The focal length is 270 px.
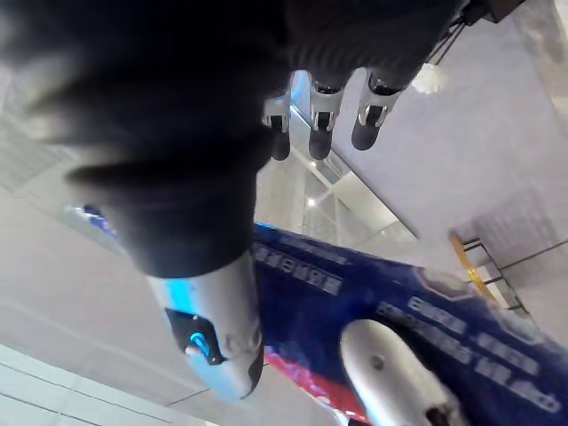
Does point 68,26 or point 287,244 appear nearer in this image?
point 68,26

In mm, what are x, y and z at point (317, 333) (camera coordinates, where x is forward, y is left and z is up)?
(86, -13, -36)

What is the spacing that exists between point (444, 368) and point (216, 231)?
70 mm

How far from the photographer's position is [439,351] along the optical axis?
0.237ft

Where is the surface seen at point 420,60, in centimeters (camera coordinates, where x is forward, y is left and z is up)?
(7.5, -4.0, 4.5)

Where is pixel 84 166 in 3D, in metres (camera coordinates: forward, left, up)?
(0.051, 0.037, 0.011)

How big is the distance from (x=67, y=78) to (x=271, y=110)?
0.106m

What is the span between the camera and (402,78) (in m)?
0.085

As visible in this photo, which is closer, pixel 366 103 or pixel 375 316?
pixel 375 316

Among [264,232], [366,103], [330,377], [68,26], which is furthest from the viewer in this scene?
[366,103]

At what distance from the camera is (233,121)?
5.3cm

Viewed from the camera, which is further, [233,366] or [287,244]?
[287,244]

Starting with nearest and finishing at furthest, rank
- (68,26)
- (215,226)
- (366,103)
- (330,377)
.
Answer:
(68,26)
(215,226)
(330,377)
(366,103)

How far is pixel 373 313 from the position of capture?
81mm

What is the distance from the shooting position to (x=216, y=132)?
0.052m

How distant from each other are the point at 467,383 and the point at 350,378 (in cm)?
3.0

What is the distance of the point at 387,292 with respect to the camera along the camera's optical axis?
0.274 feet

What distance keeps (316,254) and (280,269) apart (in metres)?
0.014

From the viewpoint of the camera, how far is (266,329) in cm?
9.1

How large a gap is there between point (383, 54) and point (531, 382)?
9.1 cm

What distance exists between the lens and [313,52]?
0.063 m

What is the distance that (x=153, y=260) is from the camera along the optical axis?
6.3 cm

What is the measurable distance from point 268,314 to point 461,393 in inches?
2.25
